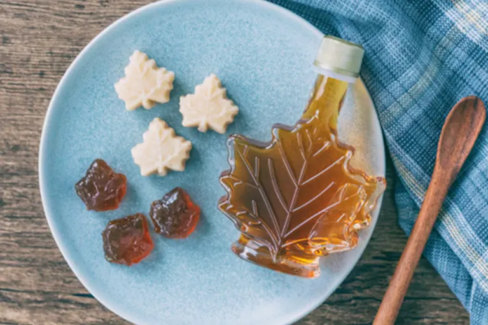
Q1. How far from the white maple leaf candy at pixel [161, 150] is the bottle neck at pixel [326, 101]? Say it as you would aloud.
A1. Four inches

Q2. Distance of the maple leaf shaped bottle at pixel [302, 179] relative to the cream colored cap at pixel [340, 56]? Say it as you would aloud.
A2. Three inches

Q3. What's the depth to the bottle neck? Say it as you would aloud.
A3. Seventeen inches

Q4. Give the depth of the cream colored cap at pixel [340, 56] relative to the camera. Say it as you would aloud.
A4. Sixteen inches

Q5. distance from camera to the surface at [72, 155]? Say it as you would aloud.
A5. Eighteen inches

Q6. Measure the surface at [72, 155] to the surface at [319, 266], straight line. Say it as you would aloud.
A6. Seven inches

